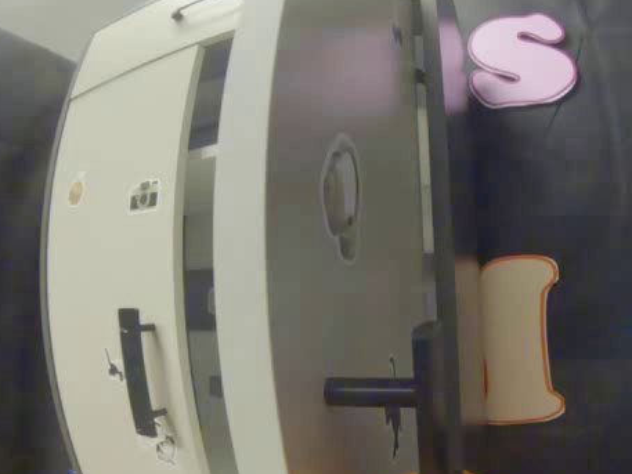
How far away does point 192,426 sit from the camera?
414 millimetres

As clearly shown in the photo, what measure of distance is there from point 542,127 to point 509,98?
82 millimetres

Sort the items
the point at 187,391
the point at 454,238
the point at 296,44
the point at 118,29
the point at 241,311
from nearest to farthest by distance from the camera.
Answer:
the point at 241,311, the point at 296,44, the point at 454,238, the point at 187,391, the point at 118,29

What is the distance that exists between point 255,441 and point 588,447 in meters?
0.738

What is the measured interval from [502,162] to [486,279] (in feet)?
0.719

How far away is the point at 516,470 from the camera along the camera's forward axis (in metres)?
0.613

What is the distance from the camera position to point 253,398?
0.103m

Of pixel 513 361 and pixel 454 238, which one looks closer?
pixel 454 238

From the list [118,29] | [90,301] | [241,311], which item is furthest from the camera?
[118,29]

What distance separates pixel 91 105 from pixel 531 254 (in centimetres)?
70.8

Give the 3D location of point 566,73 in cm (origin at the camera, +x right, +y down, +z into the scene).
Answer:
(40.3, -33.9, 63.2)

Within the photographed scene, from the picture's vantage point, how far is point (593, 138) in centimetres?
59.9

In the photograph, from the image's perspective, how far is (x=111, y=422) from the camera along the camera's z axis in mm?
459

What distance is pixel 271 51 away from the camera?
4.58 inches

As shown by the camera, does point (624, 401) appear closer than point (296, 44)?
No

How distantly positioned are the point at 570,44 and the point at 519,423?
0.771 meters

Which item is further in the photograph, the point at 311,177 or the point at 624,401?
the point at 624,401

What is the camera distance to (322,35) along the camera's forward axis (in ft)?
0.496

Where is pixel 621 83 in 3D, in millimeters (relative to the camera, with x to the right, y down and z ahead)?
(486, -321, 580)

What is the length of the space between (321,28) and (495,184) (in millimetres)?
583

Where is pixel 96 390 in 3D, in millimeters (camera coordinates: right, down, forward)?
(-284, 194, 471)

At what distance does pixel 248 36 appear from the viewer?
120 millimetres

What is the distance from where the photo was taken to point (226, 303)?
109mm
